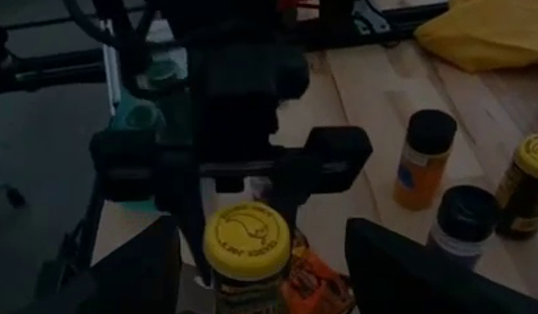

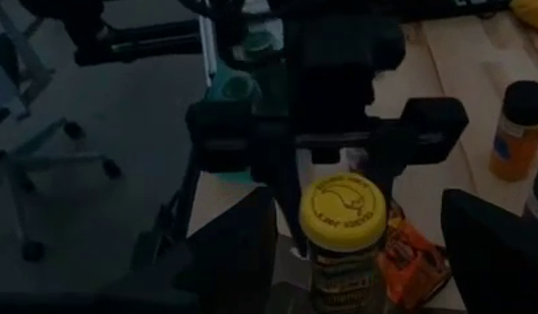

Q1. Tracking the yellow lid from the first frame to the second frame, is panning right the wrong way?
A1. No.

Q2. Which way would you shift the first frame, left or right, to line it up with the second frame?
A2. Right.

